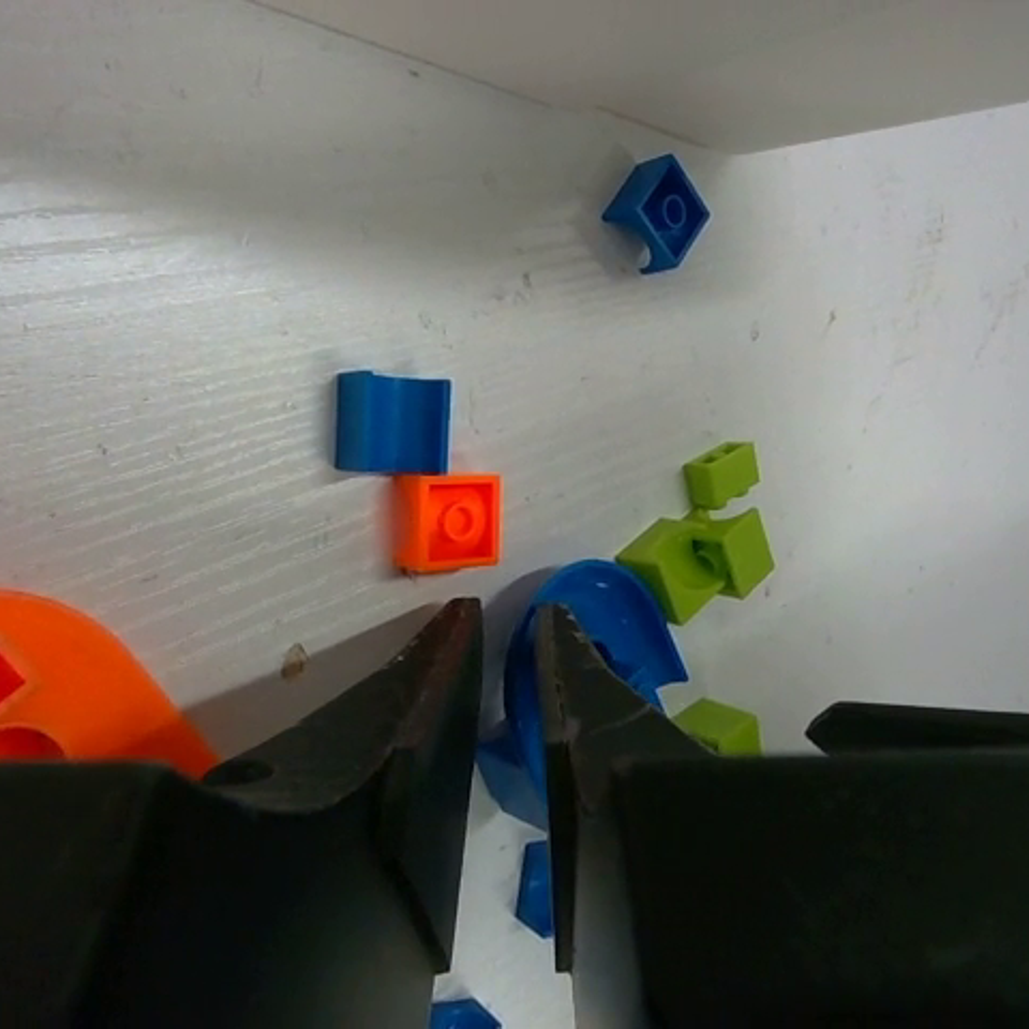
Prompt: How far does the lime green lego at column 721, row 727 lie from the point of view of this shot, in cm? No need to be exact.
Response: 19 cm

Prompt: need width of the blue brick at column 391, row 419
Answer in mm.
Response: 18 mm

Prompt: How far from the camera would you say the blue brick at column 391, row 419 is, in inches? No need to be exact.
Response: 5 in

